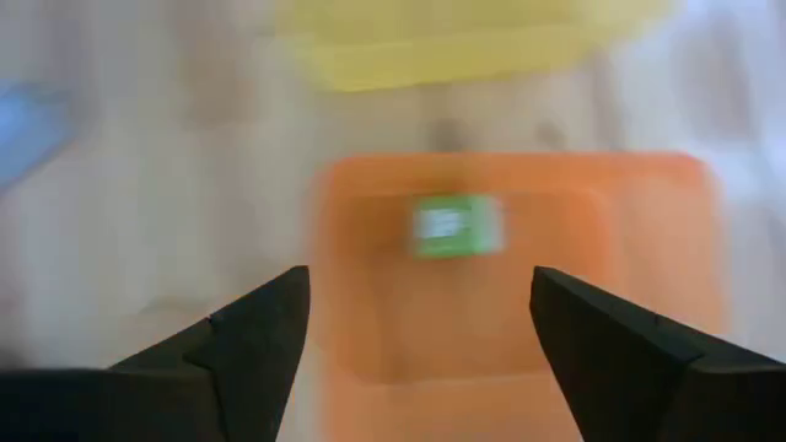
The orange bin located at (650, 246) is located 21 cm from the end effector's fingertips.
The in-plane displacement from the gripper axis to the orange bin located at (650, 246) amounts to 15 cm right and 5 cm down.
